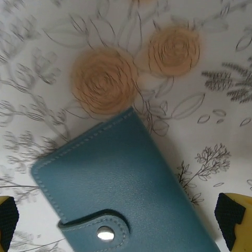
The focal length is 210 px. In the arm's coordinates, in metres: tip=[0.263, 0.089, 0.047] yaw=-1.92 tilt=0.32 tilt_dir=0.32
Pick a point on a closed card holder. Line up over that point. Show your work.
Closed card holder: at (117, 173)
Going straight down, the gripper lands at: (122, 186)
Offset right in the picture ~ -0.002 m
Offset up in the picture ~ 0.007 m
Picture right, in the arm's axes = (cos(yaw), sin(yaw)) = (cos(-1.92), sin(-1.92)) = (-0.342, -0.940)
Picture up, in the arm's axes = (-sin(yaw), cos(yaw)) = (0.940, -0.342)
Move = offset right * picture right + offset up * picture up = -0.002 * (-0.342, -0.940) + 0.007 * (0.940, -0.342) = (0.007, -0.001) m
New position = tip + move = (0.263, 0.089) + (0.007, -0.001) = (0.270, 0.088) m
Length of the move = sqrt(0.007**2 + (-0.001)**2) = 0.007 m
Already lined up (within 0.02 m)? 0.007 < 0.02, so yes
